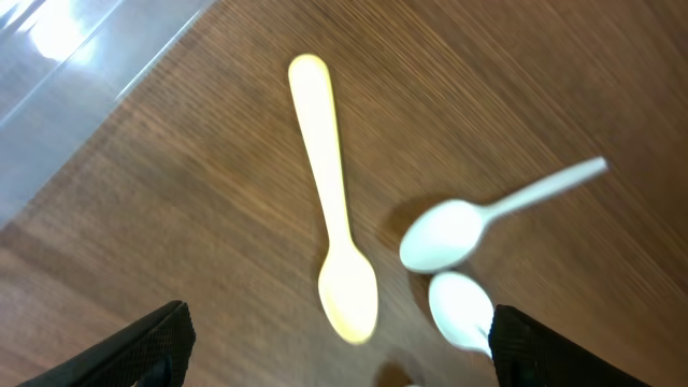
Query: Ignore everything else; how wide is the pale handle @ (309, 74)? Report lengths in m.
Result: 0.017 metres
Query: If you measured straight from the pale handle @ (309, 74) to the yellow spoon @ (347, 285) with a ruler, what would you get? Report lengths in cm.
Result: 11.8 centimetres
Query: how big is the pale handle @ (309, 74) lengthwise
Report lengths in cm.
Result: 10.4 centimetres
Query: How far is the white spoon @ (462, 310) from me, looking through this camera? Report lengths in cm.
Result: 21.1 centimetres
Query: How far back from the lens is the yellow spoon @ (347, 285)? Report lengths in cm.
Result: 19.6 centimetres
